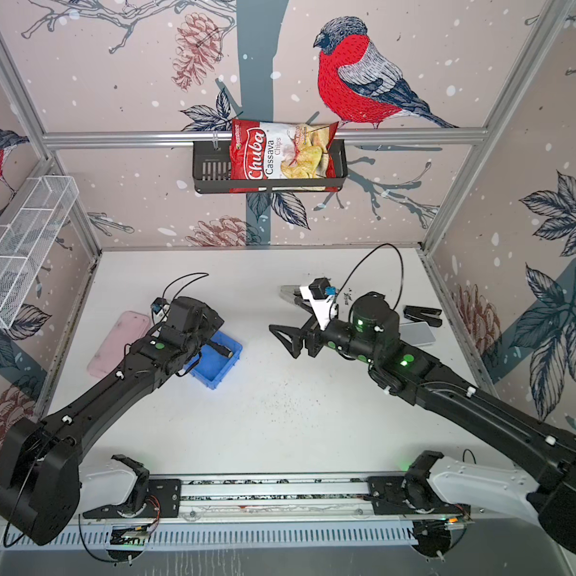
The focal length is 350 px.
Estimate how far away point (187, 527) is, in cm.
71.9
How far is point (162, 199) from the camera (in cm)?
112.6
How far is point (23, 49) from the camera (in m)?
0.807
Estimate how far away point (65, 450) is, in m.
0.412
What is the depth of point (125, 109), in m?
0.914
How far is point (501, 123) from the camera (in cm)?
90.3
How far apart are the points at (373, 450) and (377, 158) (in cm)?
78.6
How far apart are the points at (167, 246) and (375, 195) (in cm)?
73.6
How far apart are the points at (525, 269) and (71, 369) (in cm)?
118.2
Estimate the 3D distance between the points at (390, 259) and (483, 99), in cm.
51.9
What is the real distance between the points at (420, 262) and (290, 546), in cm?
93.6
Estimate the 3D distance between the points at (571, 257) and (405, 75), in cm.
55.0
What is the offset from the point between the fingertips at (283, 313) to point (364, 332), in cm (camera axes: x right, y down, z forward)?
11.5, 1.5, -15.8
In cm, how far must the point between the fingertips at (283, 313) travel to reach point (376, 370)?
22.1
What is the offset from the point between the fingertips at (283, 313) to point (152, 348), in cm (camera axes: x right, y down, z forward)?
-24.0, 4.7, -12.7
